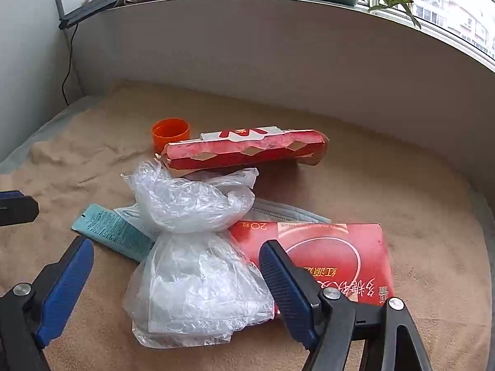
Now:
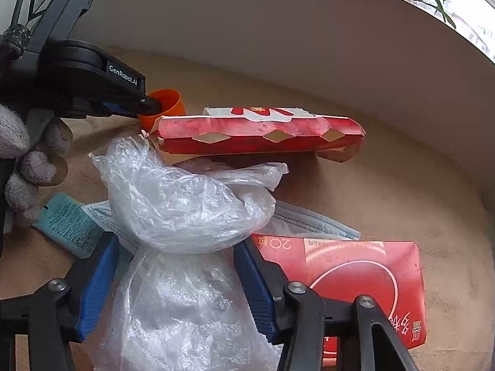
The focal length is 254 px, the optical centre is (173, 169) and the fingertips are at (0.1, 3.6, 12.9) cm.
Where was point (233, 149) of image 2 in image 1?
[220, 163]
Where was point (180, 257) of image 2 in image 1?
[186, 235]
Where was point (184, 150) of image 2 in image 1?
[186, 166]
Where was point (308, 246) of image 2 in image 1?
[281, 227]
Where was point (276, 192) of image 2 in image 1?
[255, 189]
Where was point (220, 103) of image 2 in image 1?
[217, 124]
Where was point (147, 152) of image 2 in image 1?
[160, 169]
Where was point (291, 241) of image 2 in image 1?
[267, 224]
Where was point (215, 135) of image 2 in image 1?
[207, 154]
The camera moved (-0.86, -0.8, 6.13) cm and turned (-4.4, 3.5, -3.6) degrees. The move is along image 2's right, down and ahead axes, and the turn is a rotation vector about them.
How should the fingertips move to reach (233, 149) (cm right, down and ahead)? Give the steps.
Match in image 1: (220, 163)
Lens distortion: small
With the camera's turn undone = (220, 163) rotated by (4.4, -3.5, 3.6) degrees = (205, 146)
Shift in x = 205 − 233 = -28 px
Pixels from centre = 205 − 173 = 32 px
Depth = (focal length × move right − pixels from centre × move ahead) ÷ shift = (254 × (-0.86) − 32 × 6.13) ÷ (-28) = (-218.44 − 196.16) ÷ (-28) = -414.6 ÷ (-28) = 14.8 cm
Right of the camera = (x − centre x) × depth ÷ focal length = (233 − 173) × 14.8 ÷ 254 = 3.5 cm
Down from the camera = (y − centre y) × depth ÷ focal length = (149 − 169) × 14.8 ÷ 254 = -1.2 cm
Offset = (right, down, depth) − fingertips = (3.5, -1.2, 14.8) − (0.1, 3.6, 12.9) = (3.4, -4.8, 1.9) cm
Would closing now pinch that exact spot? no
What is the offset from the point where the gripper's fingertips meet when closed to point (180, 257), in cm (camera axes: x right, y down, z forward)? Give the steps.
Match in image 1: (186, 235)
Lens distortion: small
With the camera's turn undone = (186, 235) rotated by (4.4, -3.5, 3.6) degrees = (167, 215)
Shift in y = 215 − 257 = -42 px
Pixels from centre = 215 − 169 = 46 px
Depth = (focal length × move down − pixels from centre × move ahead) ÷ shift = (254 × (-0.8) − 46 × 6.13) ÷ (-42) = (-203.2 − 281.98) ÷ (-42) = -485.18 ÷ (-42) = 11.6 cm
Right of the camera ≈ 0.3 cm
Down from the camera ≈ 4.2 cm
Offset = (right, down, depth) − fingertips = (0.3, 4.2, 11.6) − (0.1, 3.6, 12.9) = (0.2, 0.6, -1.3) cm
Would closing now pinch that exact spot? yes
